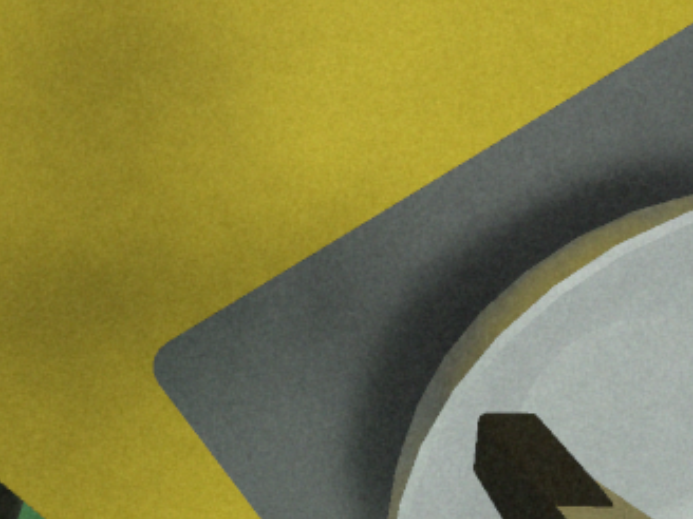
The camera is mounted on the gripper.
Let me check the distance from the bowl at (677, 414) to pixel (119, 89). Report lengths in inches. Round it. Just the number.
9
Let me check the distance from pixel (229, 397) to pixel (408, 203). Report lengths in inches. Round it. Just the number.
3
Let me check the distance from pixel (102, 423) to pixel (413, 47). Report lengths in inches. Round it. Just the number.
6
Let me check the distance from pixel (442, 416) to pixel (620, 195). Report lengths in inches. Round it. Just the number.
4
